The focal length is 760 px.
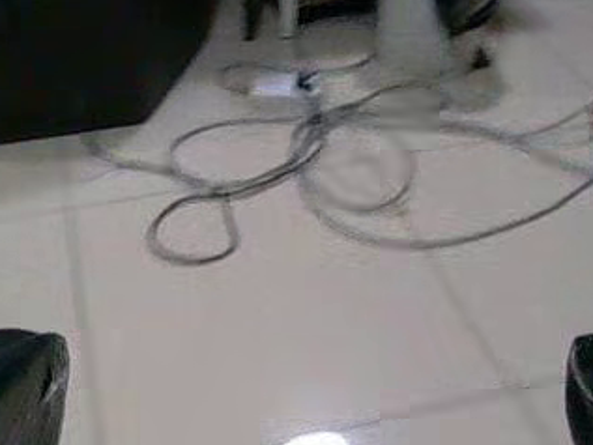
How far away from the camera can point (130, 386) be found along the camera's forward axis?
3.222 ft

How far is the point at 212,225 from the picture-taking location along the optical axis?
1.228 meters

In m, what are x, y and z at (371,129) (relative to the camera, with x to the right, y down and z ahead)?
(0.136, -0.168, 1.437)

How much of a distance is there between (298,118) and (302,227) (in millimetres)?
312

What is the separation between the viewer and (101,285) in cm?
112.3

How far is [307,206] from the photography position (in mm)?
1266

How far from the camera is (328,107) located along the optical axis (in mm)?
1494

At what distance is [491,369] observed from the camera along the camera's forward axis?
1.013 m

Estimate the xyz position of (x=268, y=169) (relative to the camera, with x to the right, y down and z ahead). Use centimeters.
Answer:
(-5.2, -9.0, 134.1)

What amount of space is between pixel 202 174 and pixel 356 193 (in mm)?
269

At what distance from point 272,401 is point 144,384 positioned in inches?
6.75

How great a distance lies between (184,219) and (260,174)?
170 mm

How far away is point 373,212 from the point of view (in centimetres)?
125.5

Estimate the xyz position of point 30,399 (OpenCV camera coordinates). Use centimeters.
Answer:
(-3.1, 2.1, 8.5)

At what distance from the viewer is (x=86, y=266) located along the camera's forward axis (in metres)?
1.155

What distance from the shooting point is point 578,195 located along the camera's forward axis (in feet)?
4.244
